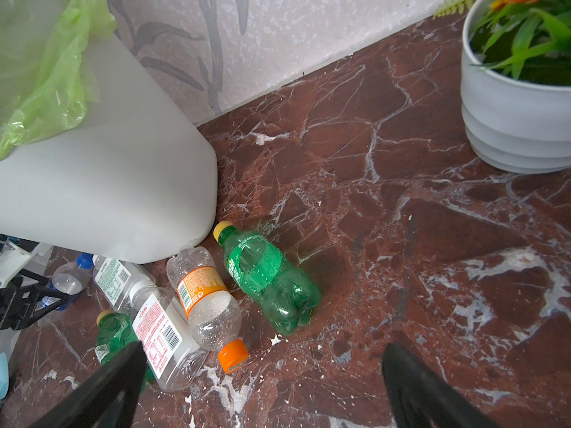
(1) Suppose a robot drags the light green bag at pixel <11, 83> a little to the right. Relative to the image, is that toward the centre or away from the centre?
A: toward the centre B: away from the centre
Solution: A
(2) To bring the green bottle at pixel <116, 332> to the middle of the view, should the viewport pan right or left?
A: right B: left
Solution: B
